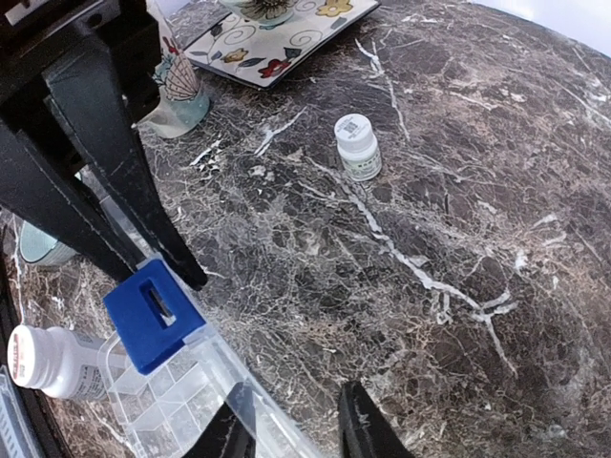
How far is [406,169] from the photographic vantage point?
0.801 ft

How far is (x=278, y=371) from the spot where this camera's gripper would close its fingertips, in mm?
121

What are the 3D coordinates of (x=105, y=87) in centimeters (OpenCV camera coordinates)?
(-5.0, -3.7, 7.0)

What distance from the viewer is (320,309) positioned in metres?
0.22

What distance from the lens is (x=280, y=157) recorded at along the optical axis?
0.931ft

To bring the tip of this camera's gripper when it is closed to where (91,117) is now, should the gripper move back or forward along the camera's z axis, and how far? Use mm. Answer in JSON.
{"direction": "back", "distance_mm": 23}

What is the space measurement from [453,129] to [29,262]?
415 mm

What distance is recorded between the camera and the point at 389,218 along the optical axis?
231mm

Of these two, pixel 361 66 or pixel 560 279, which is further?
pixel 361 66

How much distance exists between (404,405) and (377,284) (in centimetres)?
8.2

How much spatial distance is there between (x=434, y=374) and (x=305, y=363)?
0.08 metres

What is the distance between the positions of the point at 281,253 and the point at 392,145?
0.13 m

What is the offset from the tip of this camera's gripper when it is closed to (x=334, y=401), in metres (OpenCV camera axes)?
(0.024, 0.057, 0.094)

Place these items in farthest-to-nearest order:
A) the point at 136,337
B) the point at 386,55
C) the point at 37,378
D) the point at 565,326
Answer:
the point at 386,55, the point at 565,326, the point at 37,378, the point at 136,337

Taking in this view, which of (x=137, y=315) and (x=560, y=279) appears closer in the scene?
(x=137, y=315)

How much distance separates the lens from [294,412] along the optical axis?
0.625 feet

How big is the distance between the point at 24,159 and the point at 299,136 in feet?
0.81

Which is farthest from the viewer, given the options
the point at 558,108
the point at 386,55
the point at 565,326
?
the point at 386,55

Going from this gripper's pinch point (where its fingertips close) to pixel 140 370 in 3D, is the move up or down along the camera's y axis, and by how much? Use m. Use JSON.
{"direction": "up", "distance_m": 0.021}

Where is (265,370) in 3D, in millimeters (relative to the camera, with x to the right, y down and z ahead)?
(-21, 96, 208)

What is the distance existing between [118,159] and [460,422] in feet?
0.71

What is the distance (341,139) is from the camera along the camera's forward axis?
0.698 ft

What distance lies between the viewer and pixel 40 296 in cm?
30.7

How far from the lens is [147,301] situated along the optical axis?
73 mm

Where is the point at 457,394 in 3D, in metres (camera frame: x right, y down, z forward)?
(0.099, 0.101, 0.167)

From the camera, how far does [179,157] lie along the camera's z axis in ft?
1.06

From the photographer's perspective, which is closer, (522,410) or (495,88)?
(522,410)
